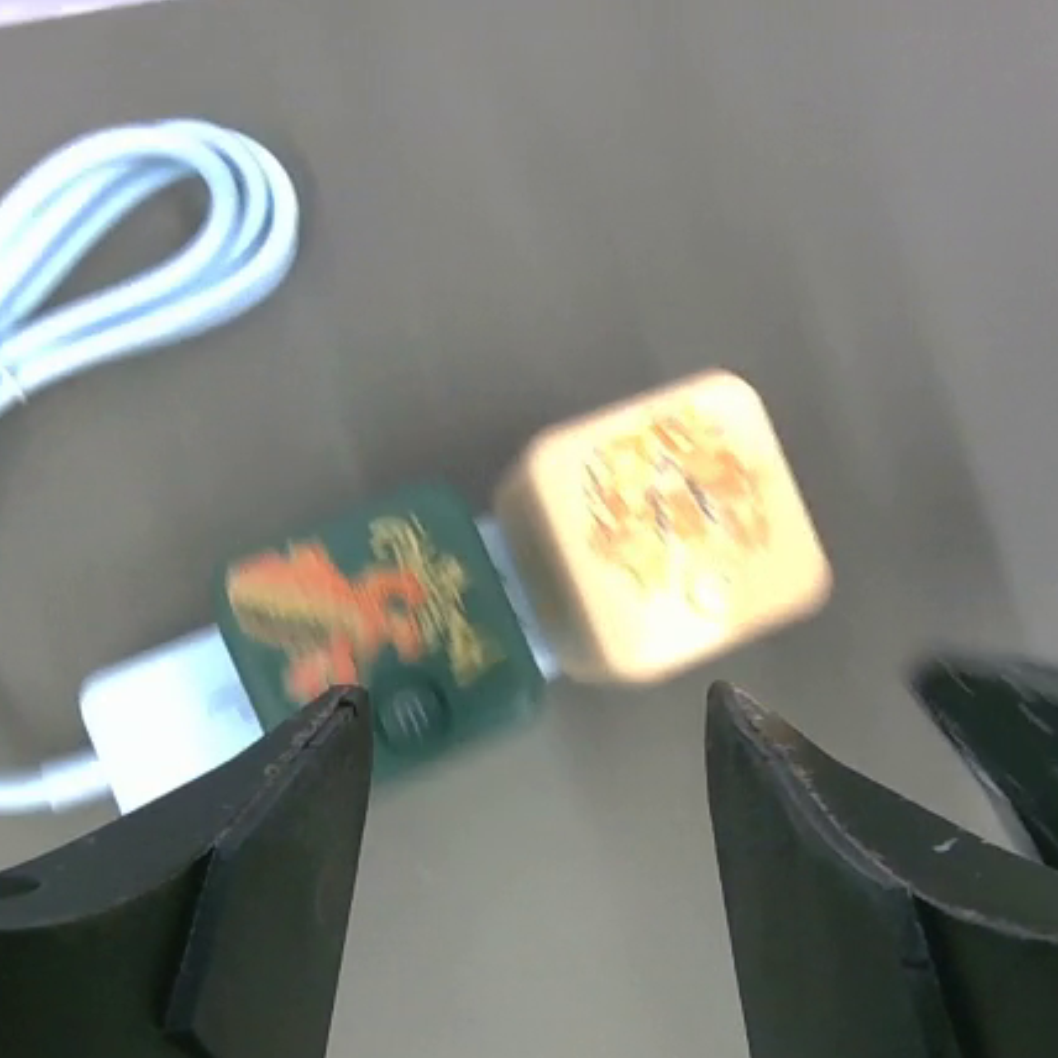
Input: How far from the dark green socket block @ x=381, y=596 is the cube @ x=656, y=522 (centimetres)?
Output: 6.0 cm
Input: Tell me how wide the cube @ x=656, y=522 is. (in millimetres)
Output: 64 mm
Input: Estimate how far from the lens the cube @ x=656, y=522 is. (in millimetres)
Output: 207 mm
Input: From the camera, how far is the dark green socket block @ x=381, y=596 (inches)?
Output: 7.7 in
